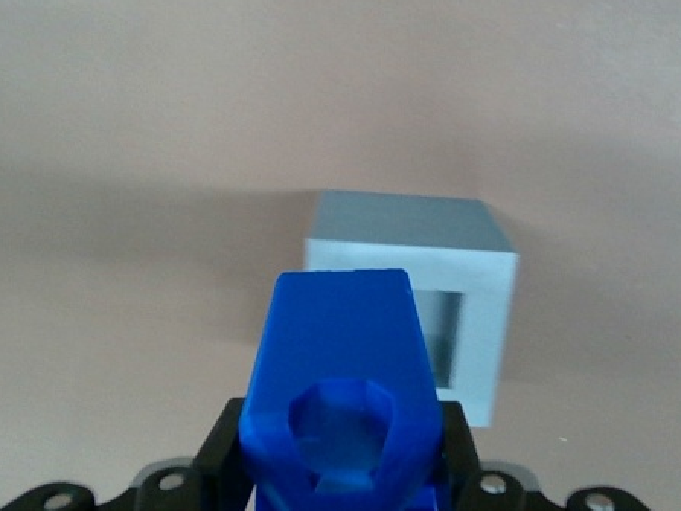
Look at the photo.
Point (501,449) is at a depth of 38.3 cm.
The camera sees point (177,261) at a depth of 34.0 cm.
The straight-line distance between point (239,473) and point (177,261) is 22.2 cm.
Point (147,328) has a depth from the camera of 35.6 cm.
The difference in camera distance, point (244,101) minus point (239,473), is 17.3 cm.
